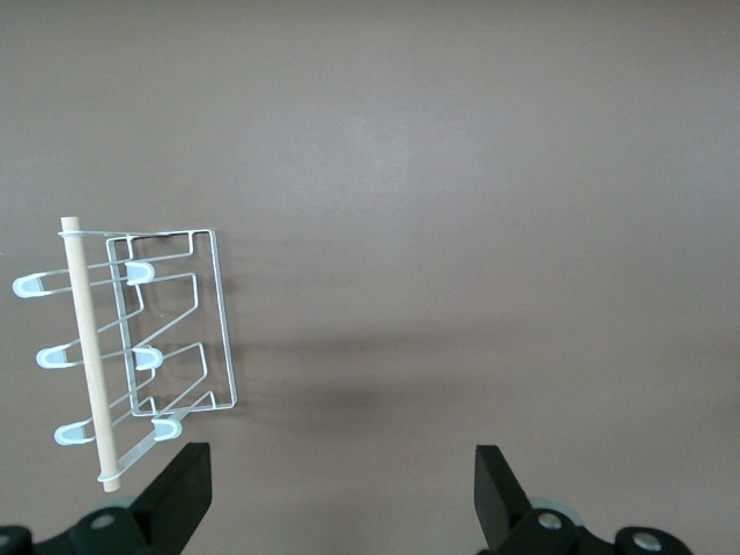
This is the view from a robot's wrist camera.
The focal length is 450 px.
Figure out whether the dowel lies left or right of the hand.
left
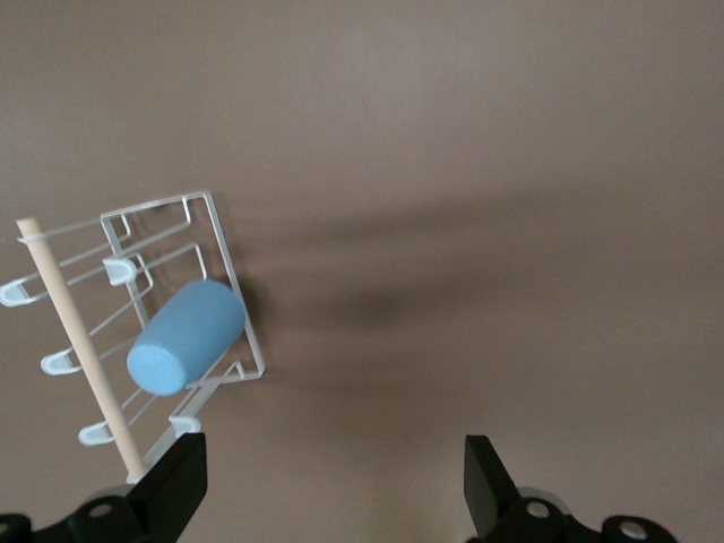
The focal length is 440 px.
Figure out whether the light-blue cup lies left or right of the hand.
left
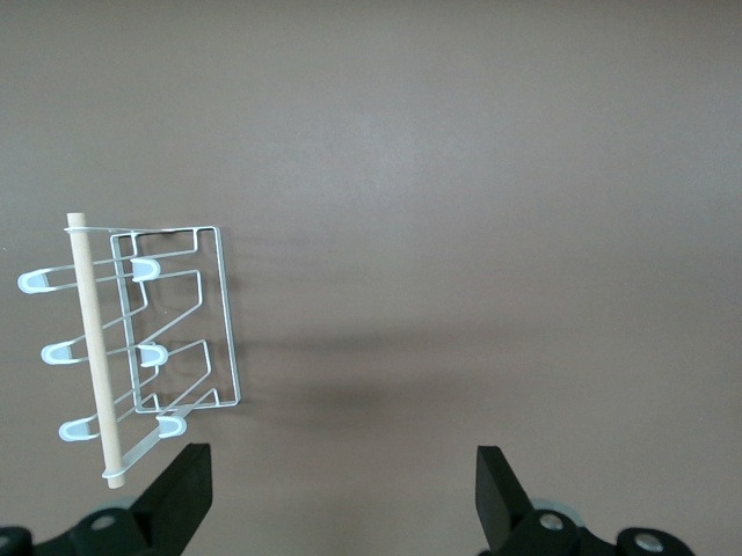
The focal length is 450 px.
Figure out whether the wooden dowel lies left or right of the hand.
left
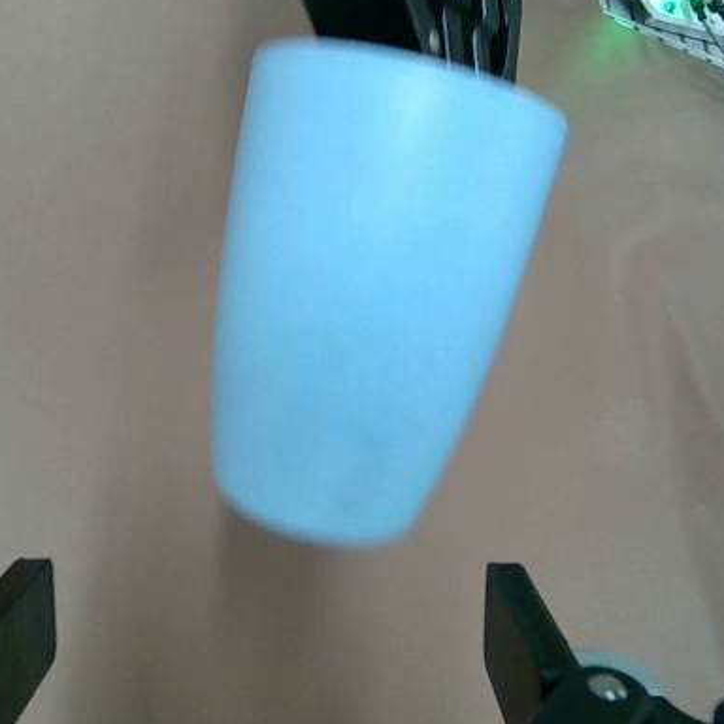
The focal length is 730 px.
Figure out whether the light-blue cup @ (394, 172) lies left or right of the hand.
right
